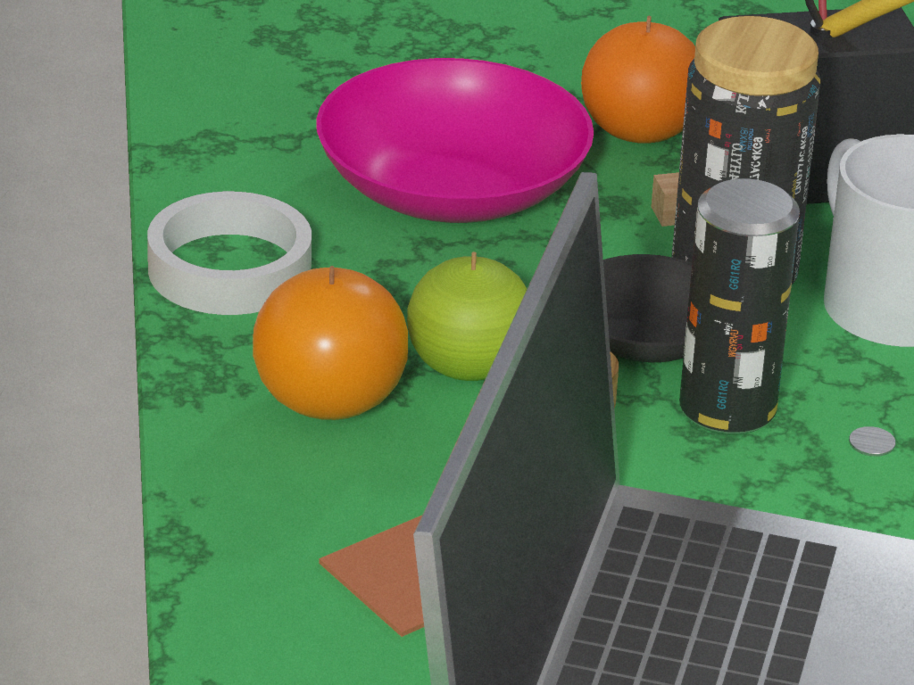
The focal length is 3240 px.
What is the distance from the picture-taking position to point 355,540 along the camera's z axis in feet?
5.43

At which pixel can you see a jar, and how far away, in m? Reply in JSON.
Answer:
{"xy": [747, 116], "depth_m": 1.775}

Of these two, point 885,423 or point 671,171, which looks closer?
point 885,423

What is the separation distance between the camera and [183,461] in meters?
1.71

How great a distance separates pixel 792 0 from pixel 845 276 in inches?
15.37

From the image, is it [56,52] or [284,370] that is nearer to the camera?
[284,370]

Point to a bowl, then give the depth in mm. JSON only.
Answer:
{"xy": [454, 137], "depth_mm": 1980}

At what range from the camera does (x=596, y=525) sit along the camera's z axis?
1.64 m

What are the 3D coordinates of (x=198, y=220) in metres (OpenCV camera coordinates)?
(-0.150, -0.071, 1.879)

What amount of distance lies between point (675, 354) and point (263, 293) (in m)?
0.23

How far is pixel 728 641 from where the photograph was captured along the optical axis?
5.177ft

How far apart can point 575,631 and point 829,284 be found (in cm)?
34.6

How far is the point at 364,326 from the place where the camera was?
169.8 centimetres

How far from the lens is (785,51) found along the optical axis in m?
1.78

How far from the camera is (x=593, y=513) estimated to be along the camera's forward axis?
5.335ft

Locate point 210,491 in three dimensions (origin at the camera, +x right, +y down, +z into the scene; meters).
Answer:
(-0.128, 0.078, 1.684)

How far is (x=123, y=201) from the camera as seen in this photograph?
339.7 centimetres

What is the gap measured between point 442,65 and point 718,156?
0.25 meters

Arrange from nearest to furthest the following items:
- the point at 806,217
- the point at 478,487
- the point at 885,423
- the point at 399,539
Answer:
the point at 478,487 → the point at 399,539 → the point at 885,423 → the point at 806,217
